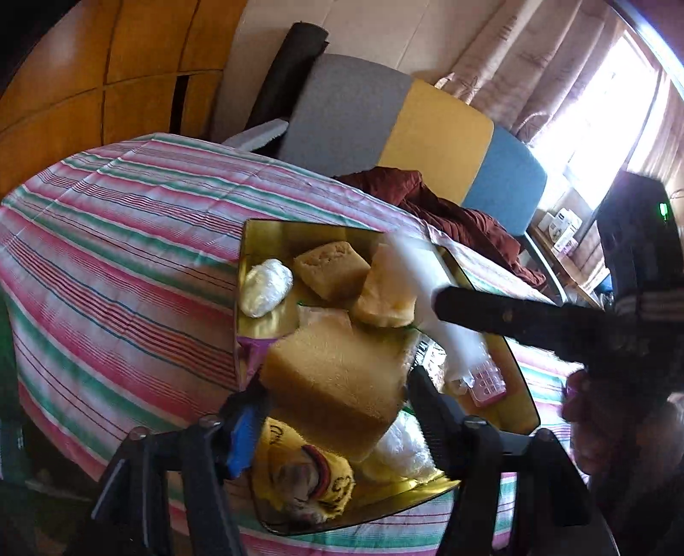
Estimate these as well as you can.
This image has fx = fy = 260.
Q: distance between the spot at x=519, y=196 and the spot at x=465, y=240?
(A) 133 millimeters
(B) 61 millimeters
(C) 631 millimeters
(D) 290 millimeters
C

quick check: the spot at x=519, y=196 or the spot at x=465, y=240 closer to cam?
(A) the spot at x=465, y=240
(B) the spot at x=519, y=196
A

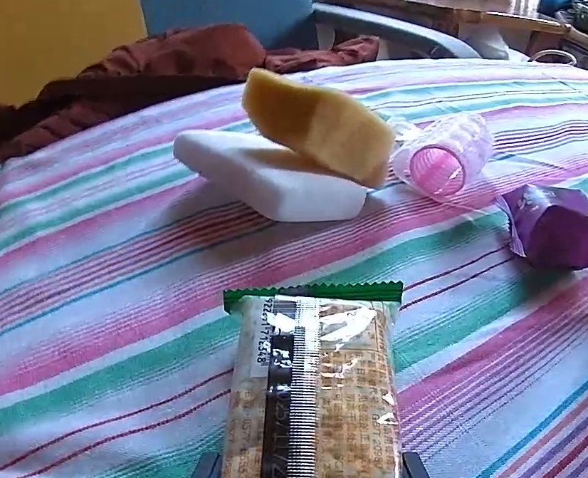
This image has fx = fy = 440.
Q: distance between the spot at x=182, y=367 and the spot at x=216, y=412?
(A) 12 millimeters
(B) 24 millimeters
B

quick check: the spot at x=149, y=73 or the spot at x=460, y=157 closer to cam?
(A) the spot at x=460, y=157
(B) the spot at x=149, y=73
A

